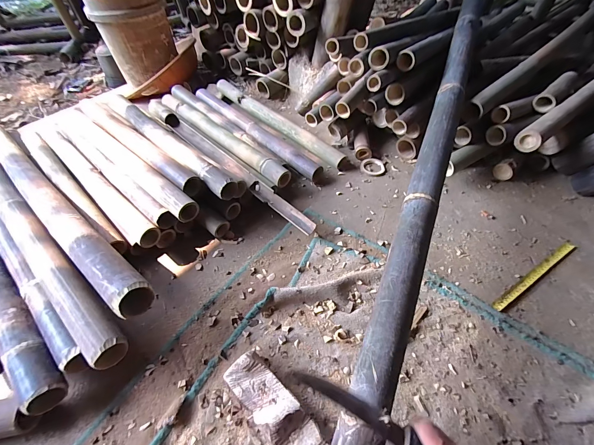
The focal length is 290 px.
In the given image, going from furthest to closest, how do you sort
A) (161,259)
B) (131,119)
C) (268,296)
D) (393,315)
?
(131,119) > (161,259) > (268,296) > (393,315)

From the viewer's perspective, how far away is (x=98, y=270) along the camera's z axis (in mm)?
526

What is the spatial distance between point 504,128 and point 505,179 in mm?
153

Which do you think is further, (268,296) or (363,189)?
(363,189)

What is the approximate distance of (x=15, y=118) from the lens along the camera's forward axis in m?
1.578

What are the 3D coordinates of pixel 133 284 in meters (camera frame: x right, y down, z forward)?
(-0.287, 0.110, 0.504)

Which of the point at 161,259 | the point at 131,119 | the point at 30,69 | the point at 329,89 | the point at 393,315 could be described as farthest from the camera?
the point at 30,69

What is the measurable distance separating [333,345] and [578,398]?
43.5 cm

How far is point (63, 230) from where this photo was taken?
62.4cm

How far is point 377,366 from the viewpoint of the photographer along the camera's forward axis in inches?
15.96

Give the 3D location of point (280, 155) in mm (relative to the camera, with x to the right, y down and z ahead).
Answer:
(-53, -211, 906)

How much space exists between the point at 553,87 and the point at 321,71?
0.709 m

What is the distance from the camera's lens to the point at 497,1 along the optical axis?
168.7cm

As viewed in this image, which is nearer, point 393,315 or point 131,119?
point 393,315

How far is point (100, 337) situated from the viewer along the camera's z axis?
0.486 metres

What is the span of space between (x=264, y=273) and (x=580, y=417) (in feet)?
2.083

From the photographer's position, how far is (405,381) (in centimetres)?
54.0

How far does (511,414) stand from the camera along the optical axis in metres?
0.502

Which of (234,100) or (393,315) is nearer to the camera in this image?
(393,315)

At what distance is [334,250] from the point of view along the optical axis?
0.724 m

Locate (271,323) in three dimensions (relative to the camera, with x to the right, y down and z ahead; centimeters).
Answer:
(-5.6, 21.8, 61.8)

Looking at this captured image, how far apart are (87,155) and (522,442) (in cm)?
121.7

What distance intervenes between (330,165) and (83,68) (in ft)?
6.467
